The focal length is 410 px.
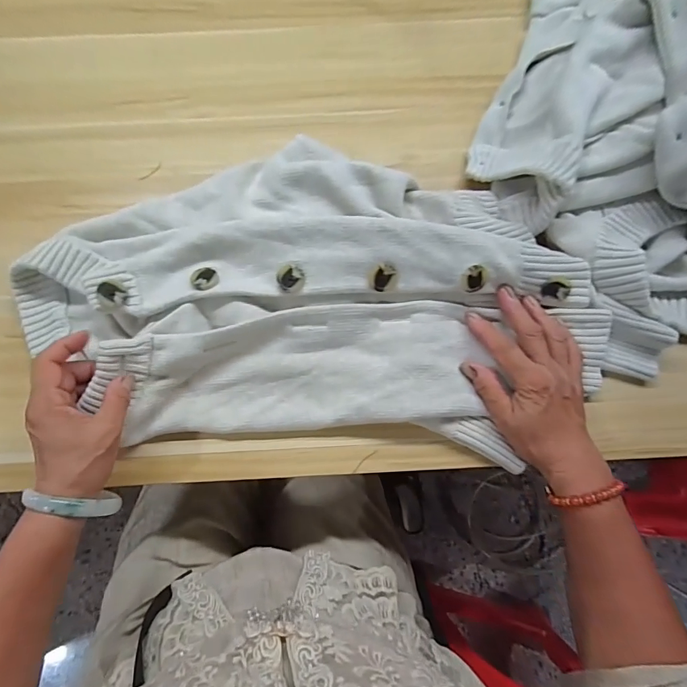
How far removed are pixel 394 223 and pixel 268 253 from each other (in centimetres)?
12.1

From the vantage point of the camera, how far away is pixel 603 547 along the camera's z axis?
35.0cm

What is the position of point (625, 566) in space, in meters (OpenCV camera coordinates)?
(0.226, 0.180, 0.347)

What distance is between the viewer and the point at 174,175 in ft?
1.508

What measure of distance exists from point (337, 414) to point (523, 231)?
261 millimetres

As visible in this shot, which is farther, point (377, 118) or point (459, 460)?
point (377, 118)

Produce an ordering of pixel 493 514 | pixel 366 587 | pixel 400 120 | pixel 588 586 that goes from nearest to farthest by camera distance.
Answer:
pixel 588 586 → pixel 366 587 → pixel 400 120 → pixel 493 514

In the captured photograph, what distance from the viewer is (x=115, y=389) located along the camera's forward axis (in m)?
0.341

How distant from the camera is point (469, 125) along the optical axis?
502mm

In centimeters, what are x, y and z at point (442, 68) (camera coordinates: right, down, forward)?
(11.7, -33.3, 52.3)

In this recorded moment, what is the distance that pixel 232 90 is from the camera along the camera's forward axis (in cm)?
51.8

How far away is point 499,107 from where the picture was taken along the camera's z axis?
0.487 meters

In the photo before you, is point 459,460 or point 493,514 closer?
point 459,460

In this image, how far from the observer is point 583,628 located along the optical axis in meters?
0.352

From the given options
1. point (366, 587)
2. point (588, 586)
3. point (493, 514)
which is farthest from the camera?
point (493, 514)

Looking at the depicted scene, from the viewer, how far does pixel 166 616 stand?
1.217 ft

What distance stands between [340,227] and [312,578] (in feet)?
1.112

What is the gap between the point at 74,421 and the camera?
1.003 feet

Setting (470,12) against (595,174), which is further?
(470,12)

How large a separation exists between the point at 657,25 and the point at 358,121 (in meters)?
0.305

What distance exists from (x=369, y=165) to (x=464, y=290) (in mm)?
150

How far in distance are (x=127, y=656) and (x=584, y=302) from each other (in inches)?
21.48

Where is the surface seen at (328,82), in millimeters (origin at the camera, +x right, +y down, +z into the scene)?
(-22, -326, 526)
